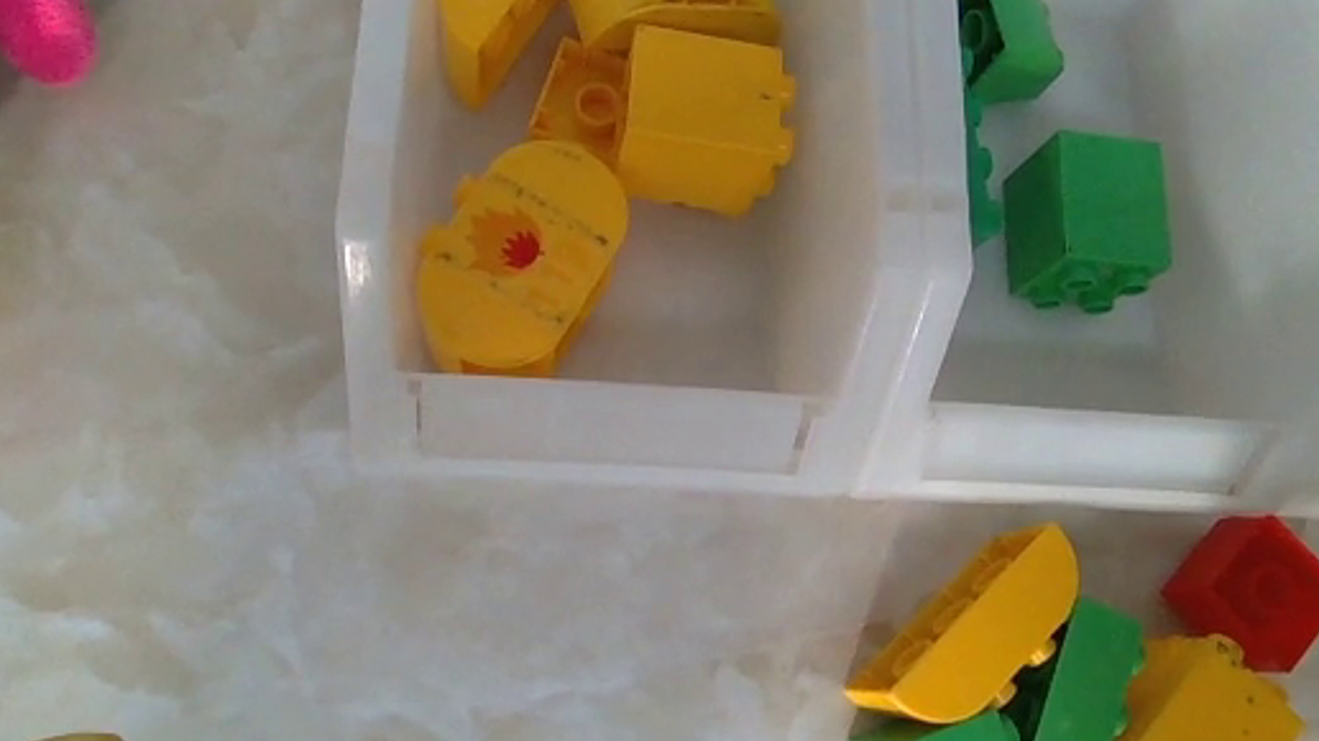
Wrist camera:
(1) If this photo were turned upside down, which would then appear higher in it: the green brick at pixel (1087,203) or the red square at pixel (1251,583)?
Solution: the red square
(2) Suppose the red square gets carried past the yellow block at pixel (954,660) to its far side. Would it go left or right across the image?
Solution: left
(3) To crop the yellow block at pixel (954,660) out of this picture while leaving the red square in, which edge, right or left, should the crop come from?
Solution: left
